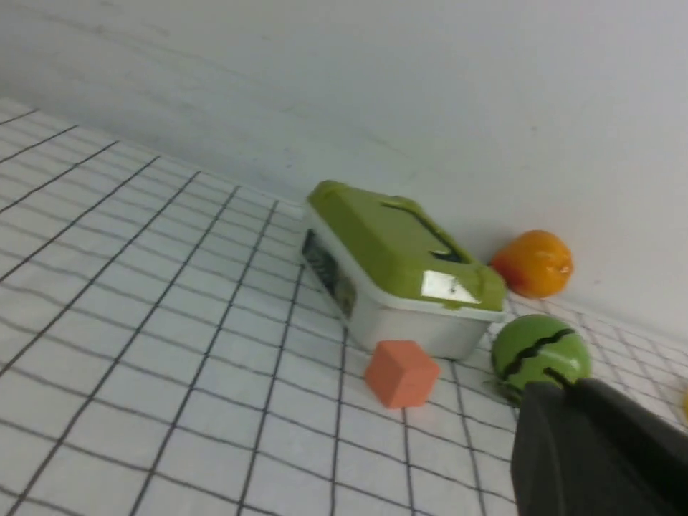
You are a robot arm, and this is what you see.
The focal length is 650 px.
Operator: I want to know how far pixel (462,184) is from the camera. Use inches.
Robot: about 30.2 in
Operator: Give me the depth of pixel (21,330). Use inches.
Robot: about 14.9 in
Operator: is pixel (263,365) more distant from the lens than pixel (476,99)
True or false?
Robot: false
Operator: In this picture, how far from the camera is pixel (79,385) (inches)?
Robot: about 14.1 in
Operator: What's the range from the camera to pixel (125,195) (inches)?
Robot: about 24.3 in
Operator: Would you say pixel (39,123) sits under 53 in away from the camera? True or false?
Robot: true
